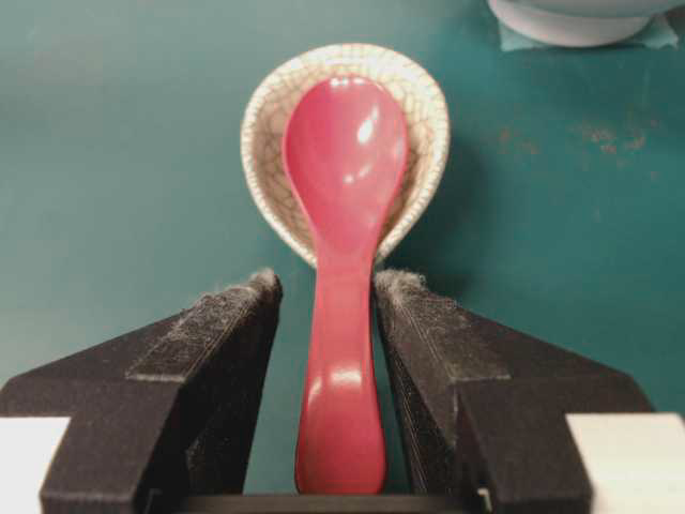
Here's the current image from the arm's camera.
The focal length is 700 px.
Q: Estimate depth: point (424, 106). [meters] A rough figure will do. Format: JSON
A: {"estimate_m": 0.22}
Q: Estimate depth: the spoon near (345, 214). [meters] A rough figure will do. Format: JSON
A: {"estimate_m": 0.20}
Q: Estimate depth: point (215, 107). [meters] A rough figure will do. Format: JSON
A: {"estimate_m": 0.26}
